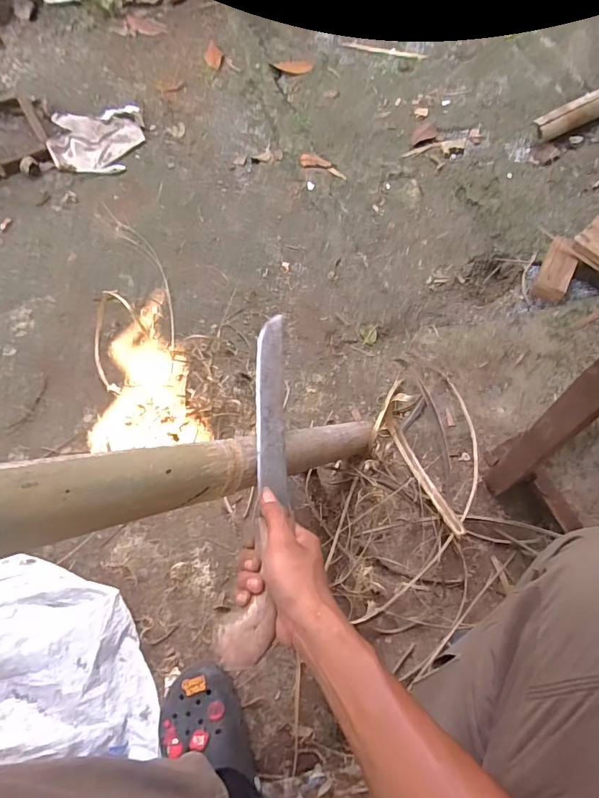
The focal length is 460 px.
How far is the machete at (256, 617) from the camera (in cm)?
46.8
